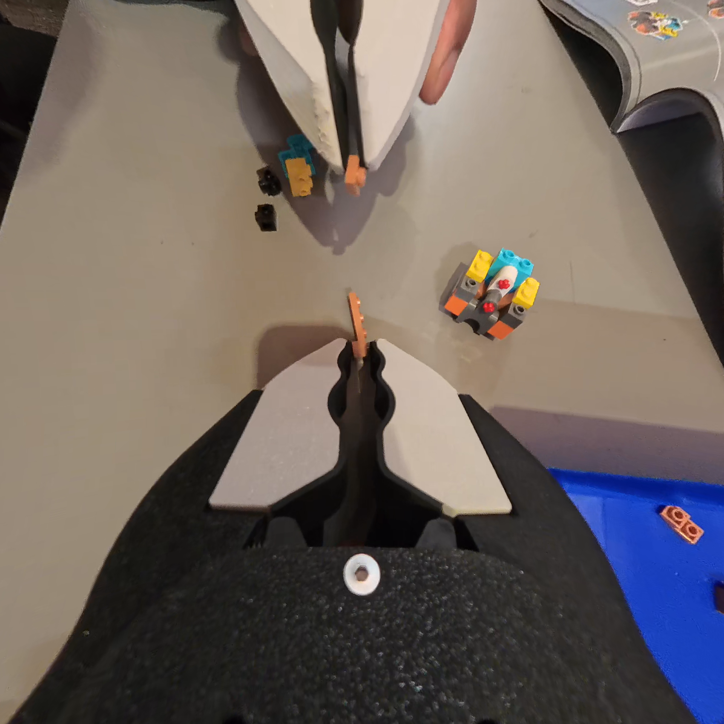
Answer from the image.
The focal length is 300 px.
Query: Compute the depth of the instruction booklet at pixel (643,58) in camera coordinates. A rough figure will do.
Result: About 167 millimetres.
Query: Camera distance of the spare orange plate at pixel (683,525)? A rough figure will do.
Result: About 135 millimetres.
Query: Which one's nearer, the thin orange plate at pixel (357,323) or the spot at (592,693)?
Result: The spot at (592,693).
Query: Distance between the blue bin at pixel (634,568) and the spare orange plate at pixel (683,525) please
A rough figure will do.
Result: About 29 millimetres.
Query: When you look at this picture and think about how far things are from the camera, which would you say is nearer, the spot at (694,55) or the spot at (249,351)?
Result: The spot at (249,351).
